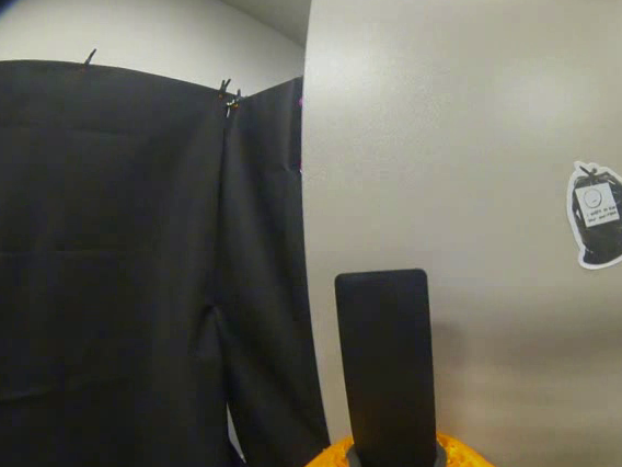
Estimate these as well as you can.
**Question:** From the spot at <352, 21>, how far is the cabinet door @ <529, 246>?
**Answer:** 199 mm

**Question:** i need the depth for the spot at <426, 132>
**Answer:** 166 mm

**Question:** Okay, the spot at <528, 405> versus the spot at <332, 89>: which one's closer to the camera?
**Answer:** The spot at <528, 405>

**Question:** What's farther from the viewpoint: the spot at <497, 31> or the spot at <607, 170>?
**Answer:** The spot at <497, 31>

